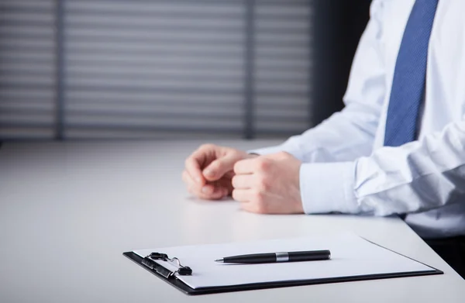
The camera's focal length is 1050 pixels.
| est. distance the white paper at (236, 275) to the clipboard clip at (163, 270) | 0.3 ft. |
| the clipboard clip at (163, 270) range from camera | 3.9 ft. |
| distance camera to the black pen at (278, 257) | 4.1 ft. |
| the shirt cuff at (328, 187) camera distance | 4.9 ft. |
